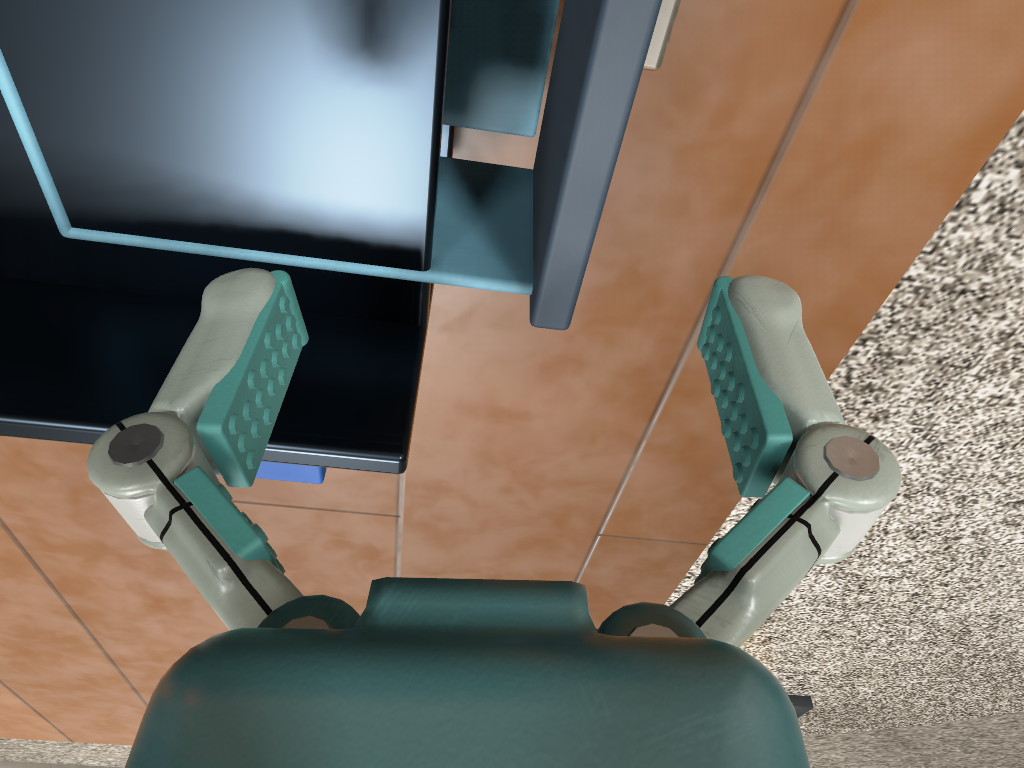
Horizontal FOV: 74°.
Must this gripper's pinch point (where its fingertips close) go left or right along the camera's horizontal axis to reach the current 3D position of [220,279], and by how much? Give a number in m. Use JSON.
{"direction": "left", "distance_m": 0.046}

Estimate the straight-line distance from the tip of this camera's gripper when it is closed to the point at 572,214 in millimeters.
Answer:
45

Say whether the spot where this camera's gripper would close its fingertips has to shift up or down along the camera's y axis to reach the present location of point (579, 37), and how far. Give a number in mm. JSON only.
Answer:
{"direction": "up", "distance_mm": 60}

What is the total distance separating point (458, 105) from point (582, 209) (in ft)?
0.34

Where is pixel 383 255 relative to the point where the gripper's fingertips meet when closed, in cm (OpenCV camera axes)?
(-3.1, -1.9, 5.6)

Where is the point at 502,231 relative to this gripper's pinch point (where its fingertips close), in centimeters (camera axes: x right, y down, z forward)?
(-0.1, -3.0, 7.6)

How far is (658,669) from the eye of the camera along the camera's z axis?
5.8cm

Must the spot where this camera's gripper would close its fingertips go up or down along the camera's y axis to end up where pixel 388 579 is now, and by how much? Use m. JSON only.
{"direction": "down", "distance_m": 0.033}

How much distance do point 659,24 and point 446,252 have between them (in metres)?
0.08

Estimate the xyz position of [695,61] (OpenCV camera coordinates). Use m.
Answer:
(0.064, -0.113, 0.239)

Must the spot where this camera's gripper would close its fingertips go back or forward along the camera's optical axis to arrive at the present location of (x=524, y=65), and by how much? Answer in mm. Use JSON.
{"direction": "forward", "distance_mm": 103}

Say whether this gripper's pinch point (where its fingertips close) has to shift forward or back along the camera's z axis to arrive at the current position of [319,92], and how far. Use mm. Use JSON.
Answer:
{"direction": "forward", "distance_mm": 24}

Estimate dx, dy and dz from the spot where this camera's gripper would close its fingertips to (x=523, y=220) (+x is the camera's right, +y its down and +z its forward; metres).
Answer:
(0.005, -0.034, 0.081)

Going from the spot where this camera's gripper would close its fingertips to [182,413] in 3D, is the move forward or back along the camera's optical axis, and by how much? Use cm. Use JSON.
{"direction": "back", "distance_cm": 2.6}

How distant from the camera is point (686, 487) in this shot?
1.430 feet

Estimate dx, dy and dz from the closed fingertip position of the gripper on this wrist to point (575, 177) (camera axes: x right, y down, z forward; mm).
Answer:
(16, -31, 28)

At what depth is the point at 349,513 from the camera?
46.7 cm

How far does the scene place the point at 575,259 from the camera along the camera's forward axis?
16.4 cm

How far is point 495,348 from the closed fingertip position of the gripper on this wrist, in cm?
22.7

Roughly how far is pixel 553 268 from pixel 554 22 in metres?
0.10
